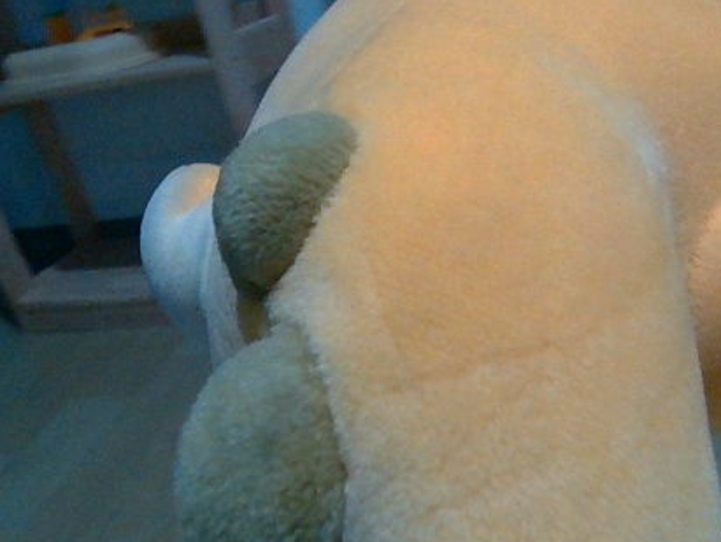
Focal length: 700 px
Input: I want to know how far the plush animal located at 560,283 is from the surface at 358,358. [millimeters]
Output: about 21 mm
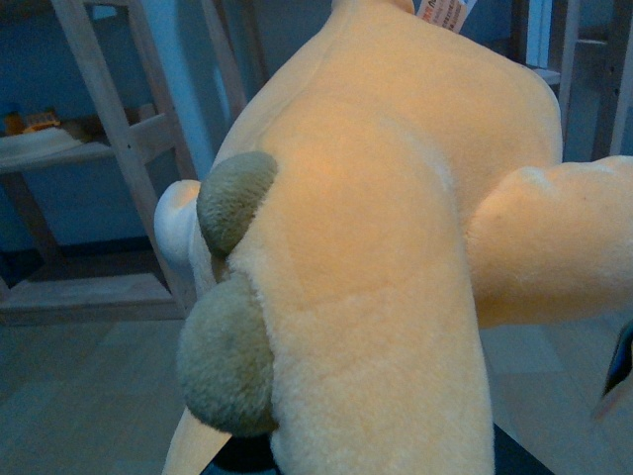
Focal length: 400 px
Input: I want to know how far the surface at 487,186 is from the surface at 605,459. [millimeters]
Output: about 773 mm
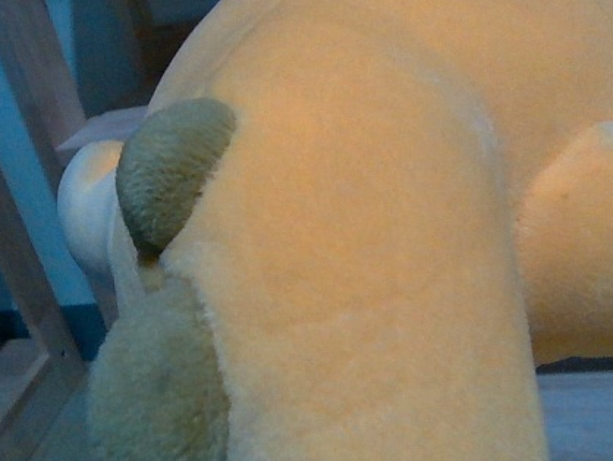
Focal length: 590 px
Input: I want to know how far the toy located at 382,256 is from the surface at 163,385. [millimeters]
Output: about 27 mm
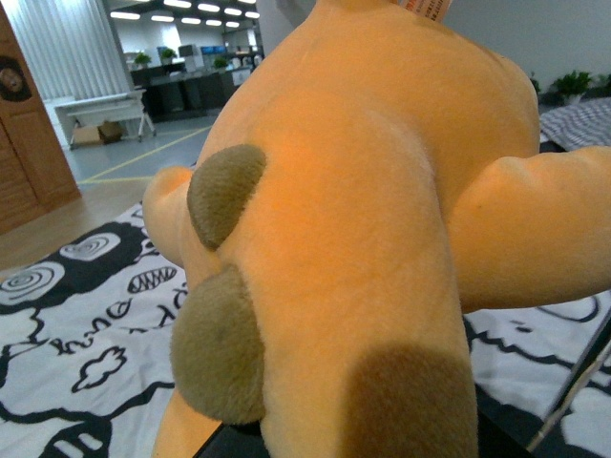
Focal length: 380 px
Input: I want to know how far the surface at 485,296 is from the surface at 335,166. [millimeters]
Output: about 65 mm
